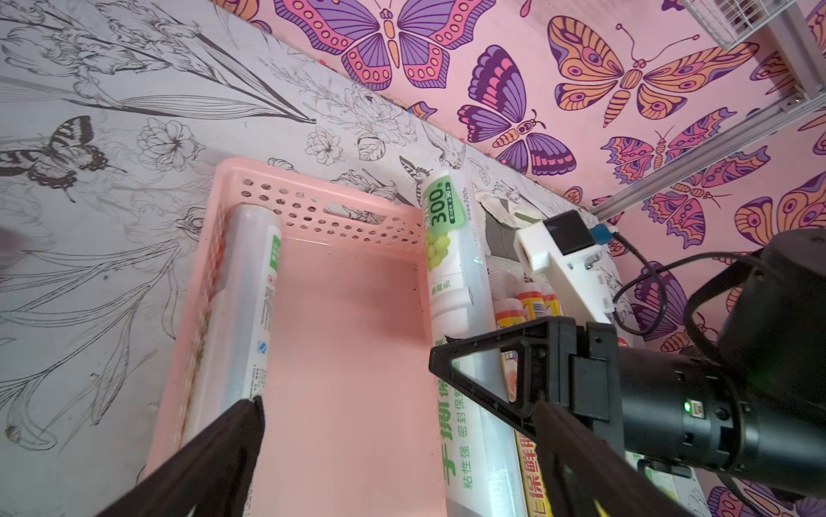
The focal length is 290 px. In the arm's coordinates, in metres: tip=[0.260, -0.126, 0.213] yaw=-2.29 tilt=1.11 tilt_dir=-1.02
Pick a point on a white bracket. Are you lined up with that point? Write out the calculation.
White bracket: at (562, 268)
Going straight down, the gripper lands at: (280, 435)
Offset right in the picture ≈ 0.114 m
Offset up in the picture ≈ 0.080 m
Picture right, in the arm's axes = (cos(yaw), sin(yaw)) = (cos(-2.29), sin(-2.29)) = (-0.659, -0.752)
Picture up, in the arm's axes = (-sin(yaw), cos(yaw)) = (0.752, -0.659)
Move = offset right · picture right + offset up · picture up = 0.114 · (-0.659, -0.752) + 0.080 · (0.752, -0.659) = (-0.015, -0.138) m
Target = tip + move = (0.260, -0.126) + (-0.015, -0.138) = (0.245, -0.264) m
Distance to move = √((-0.015)² + (-0.138)²) = 0.139 m
Lined up (within 0.02 m)? 0.139 ≥ 0.02, so no
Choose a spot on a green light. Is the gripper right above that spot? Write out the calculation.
Green light: at (686, 406)
Going straight down, the gripper lands at: (280, 435)
Offset right in the picture ≈ 0.156 m
Offset up in the picture ≈ 0.007 m
Picture right, in the arm's axes = (cos(yaw), sin(yaw)) = (cos(-2.29), sin(-2.29)) = (-0.659, -0.752)
Picture up, in the arm's axes = (-sin(yaw), cos(yaw)) = (0.752, -0.659)
Move = offset right · picture right + offset up · picture up = 0.156 · (-0.659, -0.752) + 0.007 · (0.752, -0.659) = (-0.098, -0.122) m
Target = tip + move = (0.260, -0.126) + (-0.098, -0.122) = (0.162, -0.248) m
Distance to move = √((-0.098)² + (-0.122)²) = 0.156 m
Lined up (within 0.02 m)? 0.156 ≥ 0.02, so no
